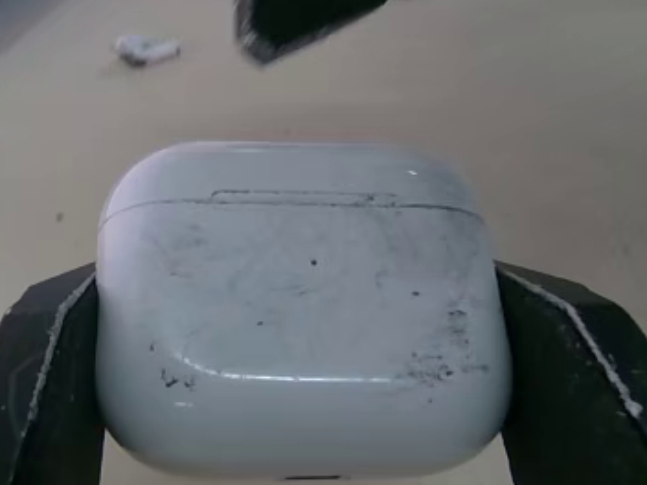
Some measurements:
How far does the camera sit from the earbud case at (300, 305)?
~8.3 cm
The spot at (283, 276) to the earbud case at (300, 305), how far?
~0.4 cm
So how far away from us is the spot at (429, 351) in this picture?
~8.3 cm
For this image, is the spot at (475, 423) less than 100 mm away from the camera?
yep
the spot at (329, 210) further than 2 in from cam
yep
